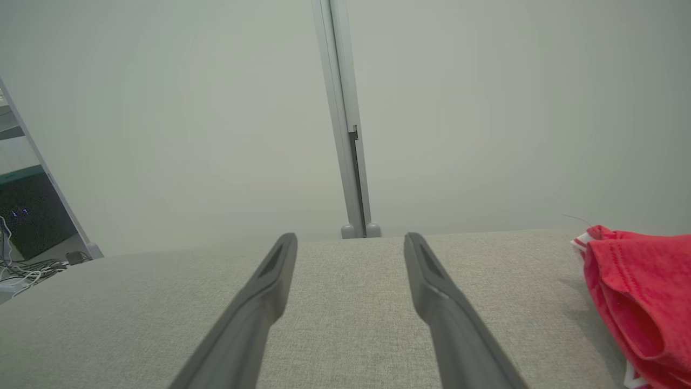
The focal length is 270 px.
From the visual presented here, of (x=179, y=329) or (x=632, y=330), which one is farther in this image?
(x=179, y=329)

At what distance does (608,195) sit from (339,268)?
2.103ft

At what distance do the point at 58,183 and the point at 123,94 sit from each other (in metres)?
0.416

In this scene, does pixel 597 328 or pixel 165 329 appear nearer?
pixel 597 328

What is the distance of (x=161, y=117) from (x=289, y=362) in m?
0.737

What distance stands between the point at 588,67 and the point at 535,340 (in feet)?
1.897

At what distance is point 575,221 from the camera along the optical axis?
0.598m

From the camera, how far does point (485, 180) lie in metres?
0.608

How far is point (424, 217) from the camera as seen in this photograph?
2.192 ft

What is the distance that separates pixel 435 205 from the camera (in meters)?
0.651

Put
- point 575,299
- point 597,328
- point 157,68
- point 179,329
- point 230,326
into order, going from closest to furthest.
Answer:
1. point 230,326
2. point 597,328
3. point 575,299
4. point 179,329
5. point 157,68

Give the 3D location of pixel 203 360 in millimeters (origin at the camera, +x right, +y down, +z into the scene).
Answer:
(-31, 31, 57)

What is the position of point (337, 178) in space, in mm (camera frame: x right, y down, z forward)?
(-21, -94, 675)

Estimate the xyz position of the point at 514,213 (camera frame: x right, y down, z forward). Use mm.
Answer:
(398, -4, 622)

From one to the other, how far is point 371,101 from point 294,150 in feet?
0.715

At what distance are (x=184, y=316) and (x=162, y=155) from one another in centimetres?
61.1

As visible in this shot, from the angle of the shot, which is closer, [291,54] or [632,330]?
[632,330]

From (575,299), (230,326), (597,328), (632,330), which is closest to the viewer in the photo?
(230,326)

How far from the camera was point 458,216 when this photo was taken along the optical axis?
2.137ft

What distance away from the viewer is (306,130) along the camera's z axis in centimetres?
64.2

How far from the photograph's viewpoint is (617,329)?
0.172 metres

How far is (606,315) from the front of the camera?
0.184 m

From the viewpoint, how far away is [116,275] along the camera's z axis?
429 mm
